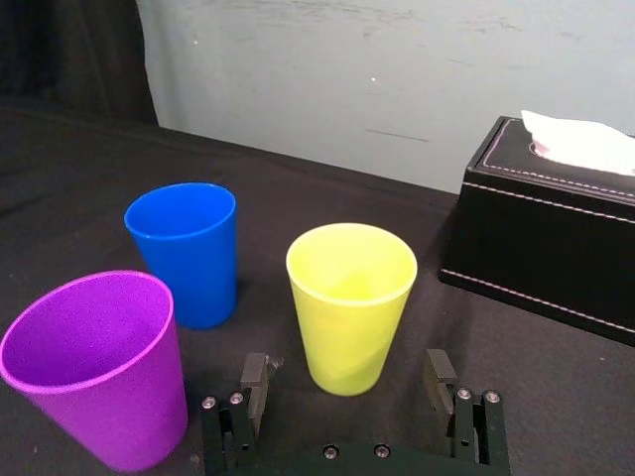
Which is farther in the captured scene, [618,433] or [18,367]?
[618,433]

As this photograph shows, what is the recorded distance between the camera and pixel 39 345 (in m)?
0.16

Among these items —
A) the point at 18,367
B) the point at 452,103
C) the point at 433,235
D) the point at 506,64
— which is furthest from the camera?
the point at 452,103

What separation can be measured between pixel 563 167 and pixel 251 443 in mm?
244

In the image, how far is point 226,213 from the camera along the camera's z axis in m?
0.25

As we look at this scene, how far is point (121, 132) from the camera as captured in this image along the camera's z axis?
1.841 feet

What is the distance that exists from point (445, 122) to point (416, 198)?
0.941ft

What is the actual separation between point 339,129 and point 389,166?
11.6 centimetres

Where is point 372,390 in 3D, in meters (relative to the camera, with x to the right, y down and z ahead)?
(0.029, 0.084, 0.224)

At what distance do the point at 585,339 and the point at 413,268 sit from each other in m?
0.16

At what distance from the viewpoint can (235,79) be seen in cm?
79.4

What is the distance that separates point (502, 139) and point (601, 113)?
352 millimetres

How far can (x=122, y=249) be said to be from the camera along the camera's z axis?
1.091ft

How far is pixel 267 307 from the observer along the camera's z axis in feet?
0.91

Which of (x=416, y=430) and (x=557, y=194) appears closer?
(x=416, y=430)

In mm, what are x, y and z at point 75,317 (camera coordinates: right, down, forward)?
(-113, 34, 178)

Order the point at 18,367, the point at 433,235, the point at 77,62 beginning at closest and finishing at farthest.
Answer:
the point at 18,367 → the point at 433,235 → the point at 77,62

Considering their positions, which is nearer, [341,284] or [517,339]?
[341,284]

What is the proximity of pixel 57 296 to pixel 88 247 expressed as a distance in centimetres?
18.7

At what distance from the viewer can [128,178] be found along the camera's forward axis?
44.0 centimetres

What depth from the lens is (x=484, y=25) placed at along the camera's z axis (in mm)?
536

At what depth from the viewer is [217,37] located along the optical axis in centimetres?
76.4

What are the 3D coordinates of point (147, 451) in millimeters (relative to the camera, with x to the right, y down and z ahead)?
(-80, 95, 178)
